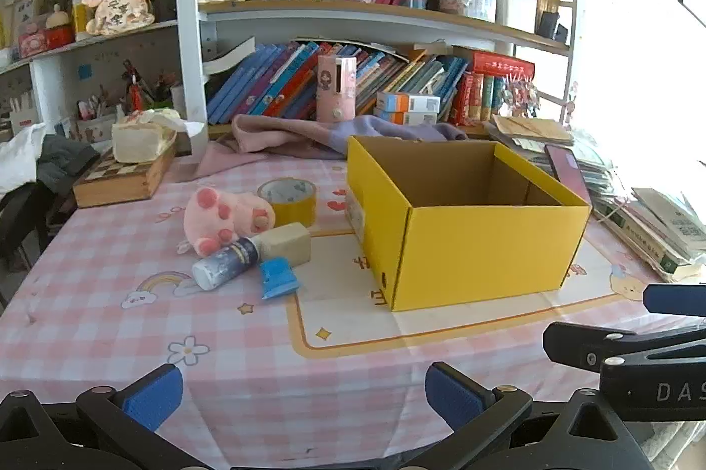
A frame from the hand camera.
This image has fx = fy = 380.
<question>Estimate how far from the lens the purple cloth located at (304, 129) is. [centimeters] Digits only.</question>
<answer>68.1</answer>
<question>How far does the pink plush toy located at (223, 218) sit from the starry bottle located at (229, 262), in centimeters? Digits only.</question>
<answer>5.6</answer>
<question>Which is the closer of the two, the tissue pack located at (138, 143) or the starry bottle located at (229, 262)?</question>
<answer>starry bottle</answer>
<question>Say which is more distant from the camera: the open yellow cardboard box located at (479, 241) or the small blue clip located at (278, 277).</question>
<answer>small blue clip</answer>
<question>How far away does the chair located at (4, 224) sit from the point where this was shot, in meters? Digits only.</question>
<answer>0.516</answer>
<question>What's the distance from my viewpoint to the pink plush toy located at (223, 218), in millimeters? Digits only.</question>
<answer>415</answer>
